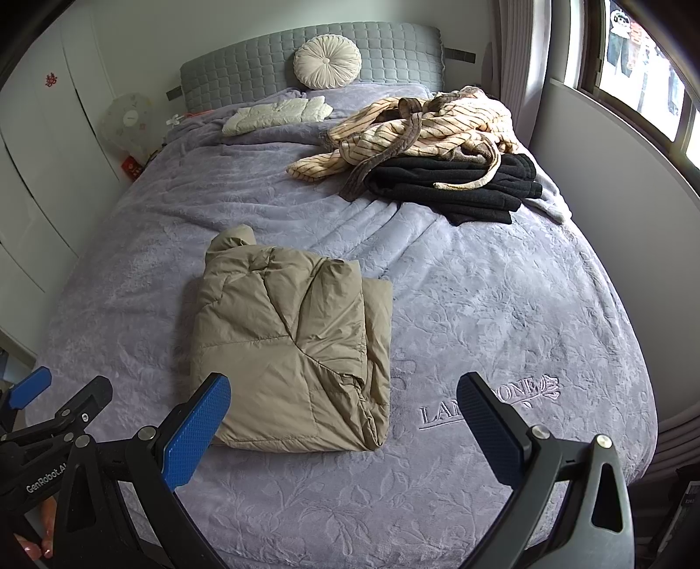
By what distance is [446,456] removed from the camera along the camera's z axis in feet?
0.97

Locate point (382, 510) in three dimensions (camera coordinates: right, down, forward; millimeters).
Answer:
(49, 272, 261)

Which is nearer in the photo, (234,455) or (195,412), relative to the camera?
(195,412)

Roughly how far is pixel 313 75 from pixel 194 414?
161.3cm

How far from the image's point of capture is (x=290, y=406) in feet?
0.94

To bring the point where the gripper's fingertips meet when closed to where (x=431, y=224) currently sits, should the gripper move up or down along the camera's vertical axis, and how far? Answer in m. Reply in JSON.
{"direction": "up", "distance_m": 0.196}

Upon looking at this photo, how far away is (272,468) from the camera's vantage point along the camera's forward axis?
1.024ft

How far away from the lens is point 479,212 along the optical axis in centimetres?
54.6

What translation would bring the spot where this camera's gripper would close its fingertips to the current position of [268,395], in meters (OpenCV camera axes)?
(-0.087, 0.076, 0.157)

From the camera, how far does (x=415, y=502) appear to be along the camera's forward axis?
0.26 m

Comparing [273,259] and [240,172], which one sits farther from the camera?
[240,172]

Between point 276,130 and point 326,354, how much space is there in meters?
0.97

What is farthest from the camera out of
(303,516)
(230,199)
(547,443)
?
(230,199)

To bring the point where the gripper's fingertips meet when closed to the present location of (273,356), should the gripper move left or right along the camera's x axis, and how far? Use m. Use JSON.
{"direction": "left", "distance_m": 0.086}

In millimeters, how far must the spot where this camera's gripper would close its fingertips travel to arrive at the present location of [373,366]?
213

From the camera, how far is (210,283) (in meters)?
0.38

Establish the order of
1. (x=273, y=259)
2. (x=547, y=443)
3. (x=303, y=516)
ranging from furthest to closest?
(x=273, y=259) > (x=303, y=516) > (x=547, y=443)

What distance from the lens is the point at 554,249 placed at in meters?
0.48

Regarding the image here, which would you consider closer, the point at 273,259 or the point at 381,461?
the point at 381,461

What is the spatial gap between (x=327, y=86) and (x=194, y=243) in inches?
46.88

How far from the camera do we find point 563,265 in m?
0.45

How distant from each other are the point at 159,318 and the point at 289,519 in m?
0.47

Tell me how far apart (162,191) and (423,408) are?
3.863 ft

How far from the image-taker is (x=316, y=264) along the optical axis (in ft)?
1.22

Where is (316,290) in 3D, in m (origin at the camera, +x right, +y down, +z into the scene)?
(-0.034, -0.009, 0.336)

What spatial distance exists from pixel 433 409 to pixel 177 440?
1.154ft

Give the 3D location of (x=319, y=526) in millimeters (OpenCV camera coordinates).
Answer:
(-31, 296, 252)
